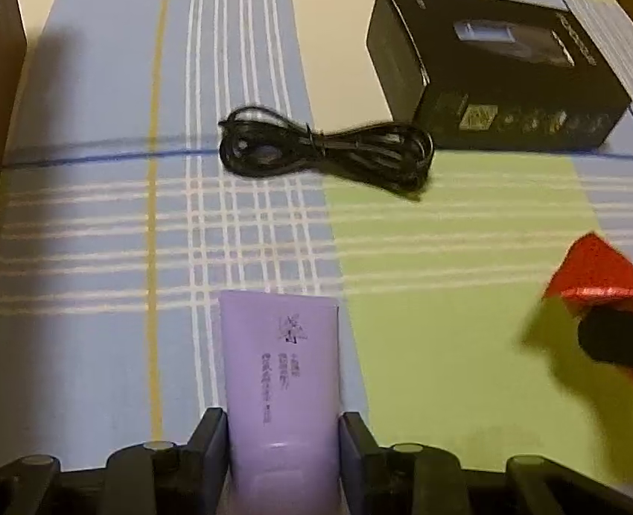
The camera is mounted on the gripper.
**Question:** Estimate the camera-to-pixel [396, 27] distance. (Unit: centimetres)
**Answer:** 25.2 centimetres.

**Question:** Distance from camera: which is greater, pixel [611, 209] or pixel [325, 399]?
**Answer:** Pixel [611, 209].

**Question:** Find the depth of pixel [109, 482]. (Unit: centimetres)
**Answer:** 8.1 centimetres.

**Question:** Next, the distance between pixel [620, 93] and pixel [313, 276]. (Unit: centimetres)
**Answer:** 19.3 centimetres.

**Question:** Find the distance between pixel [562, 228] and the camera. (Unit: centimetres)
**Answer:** 25.9 centimetres.

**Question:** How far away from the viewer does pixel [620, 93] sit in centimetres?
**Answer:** 25.6 centimetres.

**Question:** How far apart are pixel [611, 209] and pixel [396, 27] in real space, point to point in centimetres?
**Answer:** 15.0 centimetres.

